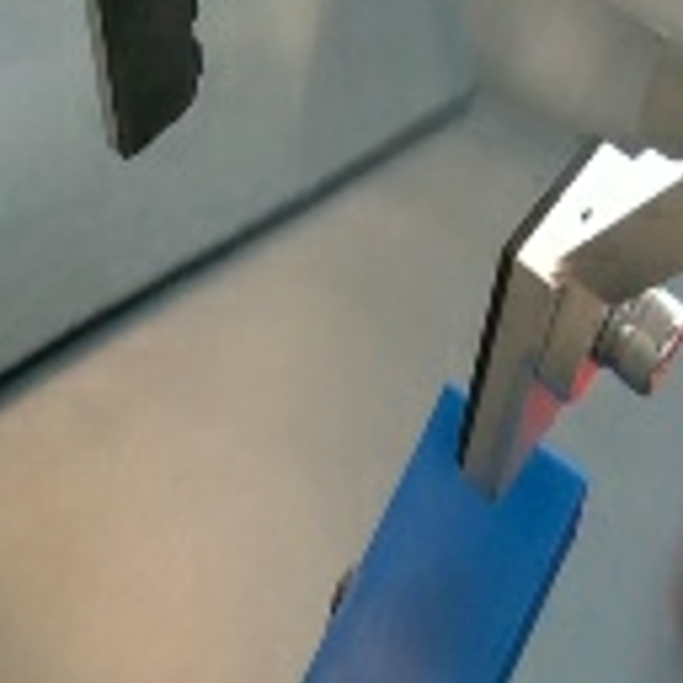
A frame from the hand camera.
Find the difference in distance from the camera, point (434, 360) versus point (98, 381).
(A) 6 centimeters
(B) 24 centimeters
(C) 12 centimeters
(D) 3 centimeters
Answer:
(A)
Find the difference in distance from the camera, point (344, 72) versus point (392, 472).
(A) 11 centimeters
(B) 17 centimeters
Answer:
(B)
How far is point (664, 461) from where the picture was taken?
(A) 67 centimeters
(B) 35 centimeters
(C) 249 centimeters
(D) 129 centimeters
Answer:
(B)
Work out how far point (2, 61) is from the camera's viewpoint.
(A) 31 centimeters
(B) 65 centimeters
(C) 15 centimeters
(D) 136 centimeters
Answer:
(A)
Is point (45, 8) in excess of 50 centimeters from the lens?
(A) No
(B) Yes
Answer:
(A)
